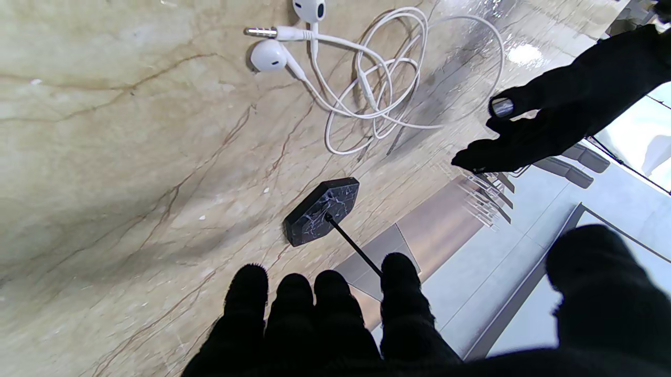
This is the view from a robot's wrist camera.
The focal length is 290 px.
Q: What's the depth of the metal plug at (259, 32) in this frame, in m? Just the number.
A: 0.133
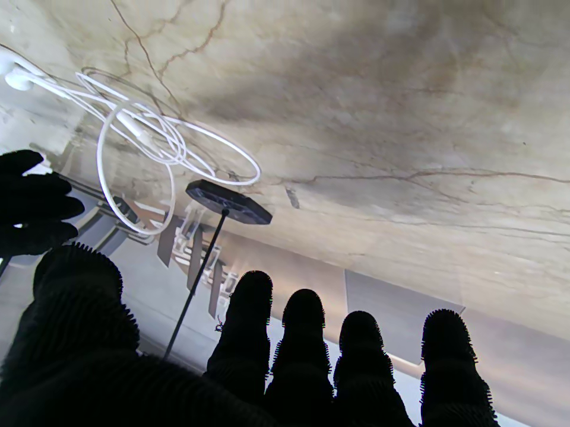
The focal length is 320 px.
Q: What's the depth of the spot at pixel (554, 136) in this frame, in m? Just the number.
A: 0.097
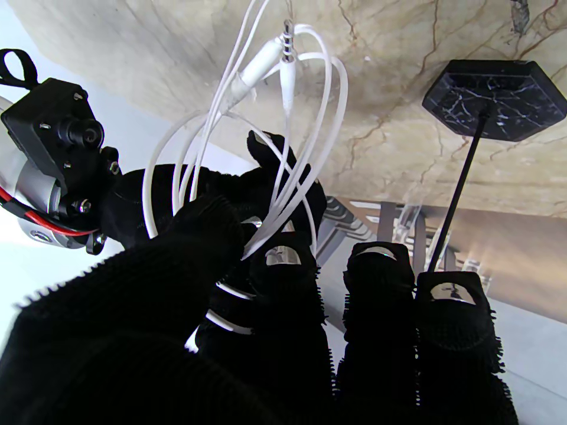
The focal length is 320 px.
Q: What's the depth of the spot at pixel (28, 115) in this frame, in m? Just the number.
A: 0.166
